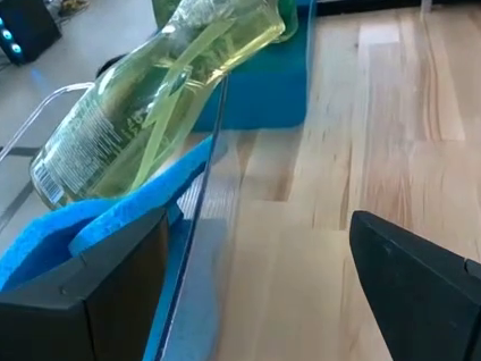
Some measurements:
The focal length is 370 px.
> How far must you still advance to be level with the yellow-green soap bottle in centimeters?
14.0 cm.
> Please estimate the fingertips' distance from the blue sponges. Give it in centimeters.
13.3 cm.
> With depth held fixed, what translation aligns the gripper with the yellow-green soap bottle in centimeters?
5.7 cm left; 1.0 cm up.
